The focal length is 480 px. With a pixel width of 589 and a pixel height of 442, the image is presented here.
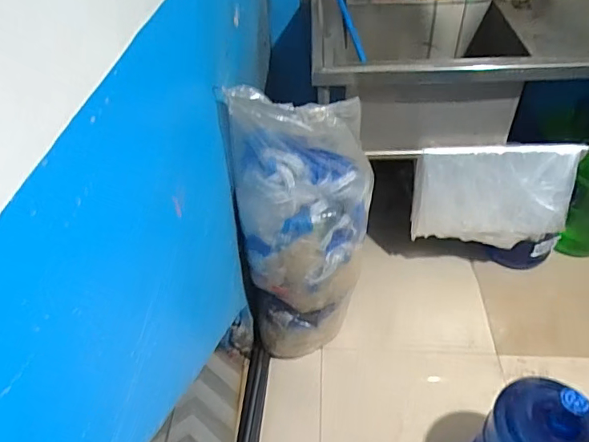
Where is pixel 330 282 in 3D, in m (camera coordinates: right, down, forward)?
(0.100, 0.170, 1.327)

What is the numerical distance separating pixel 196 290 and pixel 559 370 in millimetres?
1259

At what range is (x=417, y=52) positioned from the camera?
1724 mm

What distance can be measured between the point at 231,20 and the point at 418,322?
1249 millimetres

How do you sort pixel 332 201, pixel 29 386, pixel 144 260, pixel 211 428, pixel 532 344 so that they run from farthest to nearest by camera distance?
pixel 532 344, pixel 211 428, pixel 332 201, pixel 144 260, pixel 29 386

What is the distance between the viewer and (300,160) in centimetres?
113.0

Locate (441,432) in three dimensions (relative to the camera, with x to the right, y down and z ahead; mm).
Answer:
(423, 610, 1396)

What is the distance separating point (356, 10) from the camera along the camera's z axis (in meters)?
1.650

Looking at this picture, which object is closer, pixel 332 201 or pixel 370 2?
pixel 332 201

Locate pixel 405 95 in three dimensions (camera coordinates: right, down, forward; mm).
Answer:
(337, -384, 1449)

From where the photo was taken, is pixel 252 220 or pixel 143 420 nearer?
pixel 143 420

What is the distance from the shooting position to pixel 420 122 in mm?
1482

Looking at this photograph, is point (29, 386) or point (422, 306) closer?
point (29, 386)

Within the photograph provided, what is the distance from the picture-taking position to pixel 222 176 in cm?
111.1

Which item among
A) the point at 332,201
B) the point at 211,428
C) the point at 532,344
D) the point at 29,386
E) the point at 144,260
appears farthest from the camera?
the point at 532,344

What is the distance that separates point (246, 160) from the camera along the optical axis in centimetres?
116.8

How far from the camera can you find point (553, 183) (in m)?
1.498

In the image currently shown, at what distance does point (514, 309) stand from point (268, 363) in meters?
0.892

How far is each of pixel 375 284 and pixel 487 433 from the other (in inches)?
29.17

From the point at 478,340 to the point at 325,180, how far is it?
34.75 inches

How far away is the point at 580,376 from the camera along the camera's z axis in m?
1.512

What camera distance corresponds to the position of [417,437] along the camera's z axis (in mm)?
1398

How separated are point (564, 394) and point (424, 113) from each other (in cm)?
84.7
